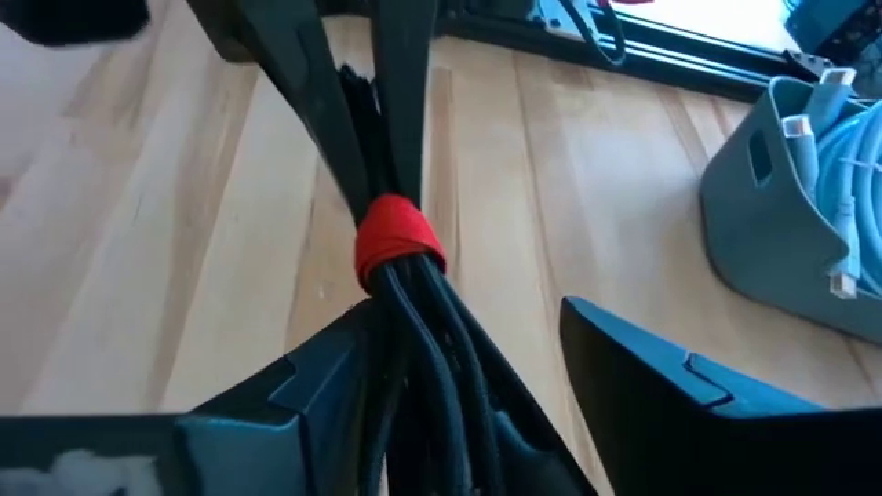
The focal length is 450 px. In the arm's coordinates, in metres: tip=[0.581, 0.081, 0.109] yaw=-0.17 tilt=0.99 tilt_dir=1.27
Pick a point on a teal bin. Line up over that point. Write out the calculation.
Teal bin: pixel (773, 245)
Where the gripper would land: (413, 428)
Offset right in the picture ≈ 0.201 m
Offset up in the picture ≈ 0.101 m
Picture right, in the arm's axes = (cos(yaw), sin(yaw)) = (cos(-0.17), sin(-0.17)) = (0.986, -0.169)
Picture up, in the arm's axes = (-sin(yaw), cos(yaw)) = (0.169, 0.986)
Move = offset right × picture right + offset up × picture up = 0.201 × (0.986, -0.169) + 0.101 × (0.169, 0.986) = (0.215, 0.066) m
Goal = tip + move = (0.581, 0.081) + (0.215, 0.066) = (0.796, 0.147) m
Length of the move = √(0.215² + 0.066²) = 0.225 m
Lined up before moving (within 0.02 m)? 0.225 ≥ 0.02, so no
